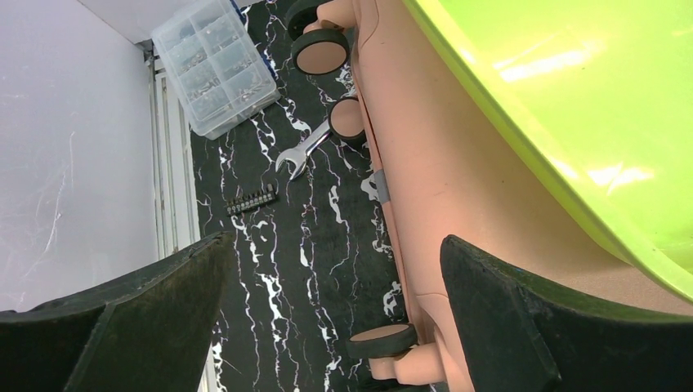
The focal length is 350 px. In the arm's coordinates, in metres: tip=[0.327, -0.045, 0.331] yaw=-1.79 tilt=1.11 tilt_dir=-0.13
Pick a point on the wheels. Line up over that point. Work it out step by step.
Wheels: pixel (320, 50)
Going straight down, the gripper lands at: (384, 266)
Error right in the picture ~ -0.039 m
Error up in the picture ~ 0.185 m
Picture right, in the arm's axes = (cos(yaw), sin(yaw)) = (cos(-1.79), sin(-1.79)) = (-0.217, -0.976)
Picture up, in the arm's axes = (-sin(yaw), cos(yaw)) = (0.976, -0.217)
Move = error right * picture right + error up * picture up = -0.039 * (-0.217, -0.976) + 0.185 * (0.976, -0.217) = (0.189, -0.002) m
Target = tip + move = (0.327, -0.045) + (0.189, -0.002) = (0.516, -0.047) m
Length of the move = sqrt(0.189**2 + (-0.002)**2) = 0.189 m
Lined up to begin with (within 0.02 m)? 0.189 >= 0.02, so no
